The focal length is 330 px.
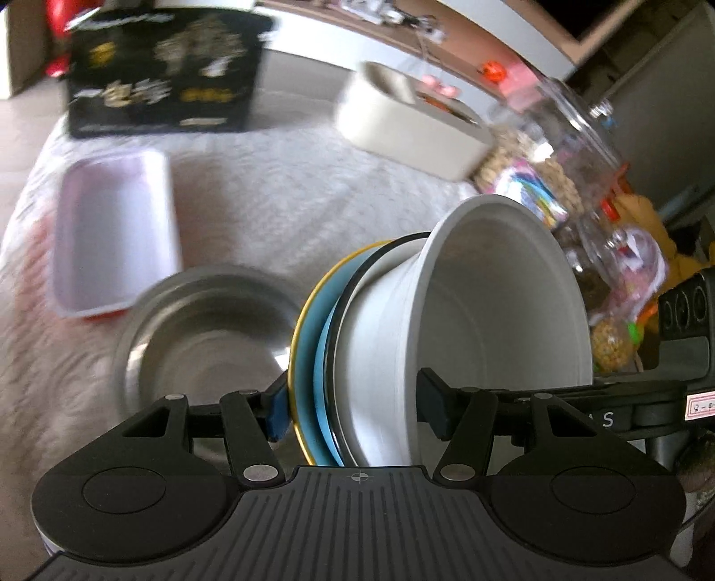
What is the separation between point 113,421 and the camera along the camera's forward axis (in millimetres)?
191

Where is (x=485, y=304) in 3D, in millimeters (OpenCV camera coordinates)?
(71, 6, 179)

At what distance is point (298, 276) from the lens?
1.064 feet

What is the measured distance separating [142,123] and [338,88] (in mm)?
1261

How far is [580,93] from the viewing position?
165.4cm

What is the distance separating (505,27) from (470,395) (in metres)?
1.951

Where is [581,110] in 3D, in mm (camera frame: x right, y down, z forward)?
(373, -310, 404)

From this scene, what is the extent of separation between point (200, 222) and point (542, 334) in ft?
1.008

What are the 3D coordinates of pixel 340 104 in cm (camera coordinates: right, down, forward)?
(-2.8, -28.0, 43.5)

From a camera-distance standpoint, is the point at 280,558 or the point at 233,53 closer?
the point at 280,558

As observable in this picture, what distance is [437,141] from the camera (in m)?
0.442

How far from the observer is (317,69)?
1.304 meters

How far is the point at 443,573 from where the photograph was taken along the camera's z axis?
0.035 meters

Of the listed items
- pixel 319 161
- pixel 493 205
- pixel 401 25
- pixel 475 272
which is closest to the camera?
pixel 493 205

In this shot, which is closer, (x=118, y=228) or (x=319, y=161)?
(x=118, y=228)

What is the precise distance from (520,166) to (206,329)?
0.489 metres

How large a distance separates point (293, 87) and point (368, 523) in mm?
1453

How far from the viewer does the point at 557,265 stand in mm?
154

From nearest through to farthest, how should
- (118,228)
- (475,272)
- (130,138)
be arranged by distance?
1. (475,272)
2. (118,228)
3. (130,138)

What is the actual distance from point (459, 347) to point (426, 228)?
0.297m

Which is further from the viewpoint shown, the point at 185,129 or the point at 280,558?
the point at 185,129

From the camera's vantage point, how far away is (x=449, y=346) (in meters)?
0.175

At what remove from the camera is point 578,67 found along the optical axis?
1.481 m
